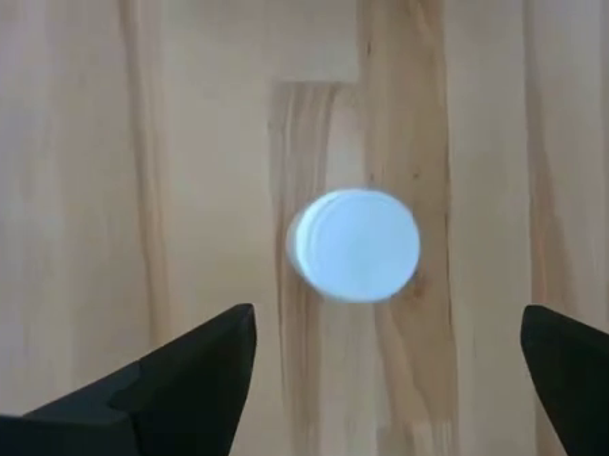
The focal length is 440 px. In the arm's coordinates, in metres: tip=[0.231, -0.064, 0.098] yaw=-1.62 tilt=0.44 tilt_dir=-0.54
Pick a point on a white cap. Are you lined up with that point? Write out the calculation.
White cap: at (353, 244)
Going straight down, the gripper lands at: (360, 310)
Offset right in the picture ≈ -0.002 m
Offset up in the picture ≈ 0.022 m
Picture right, in the arm's axes = (cos(yaw), sin(yaw)) = (cos(-1.62), sin(-1.62)) = (-0.049, -0.999)
Picture up, in the arm's axes = (-sin(yaw), cos(yaw)) = (0.999, -0.049)
Move = offset right × picture right + offset up × picture up = -0.002 × (-0.049, -0.999) + 0.022 × (0.999, -0.049) = (0.022, 0.001) m
New position = tip + move = (0.231, -0.064) + (0.022, 0.001) = (0.253, -0.063) m
Distance to move = √(0.022² + 0.001²) = 0.022 m
Lined up (within 0.02 m)? 0.022 ≥ 0.02, so no
